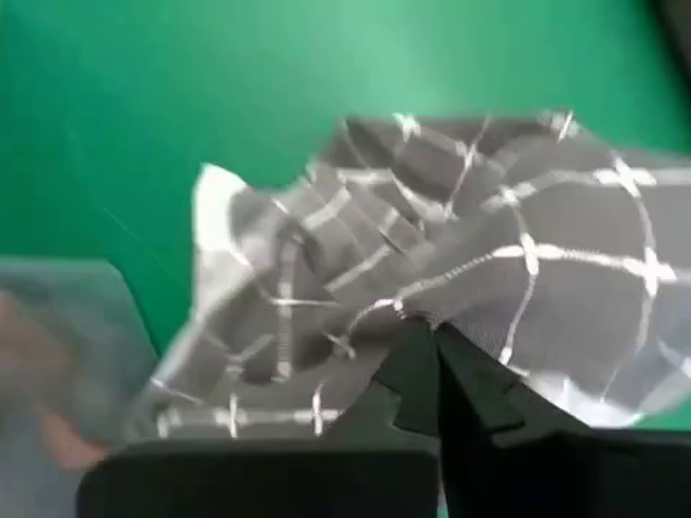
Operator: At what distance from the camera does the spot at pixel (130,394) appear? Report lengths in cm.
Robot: approx. 23.1 cm
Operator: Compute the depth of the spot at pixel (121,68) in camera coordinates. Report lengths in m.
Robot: approx. 0.248 m
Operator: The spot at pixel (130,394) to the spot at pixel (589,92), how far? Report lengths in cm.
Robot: approx. 26.7 cm
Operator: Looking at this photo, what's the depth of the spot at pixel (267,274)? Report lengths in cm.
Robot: approx. 20.8 cm
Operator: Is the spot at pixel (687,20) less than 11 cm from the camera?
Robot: no
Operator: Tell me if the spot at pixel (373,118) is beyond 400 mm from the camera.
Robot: no
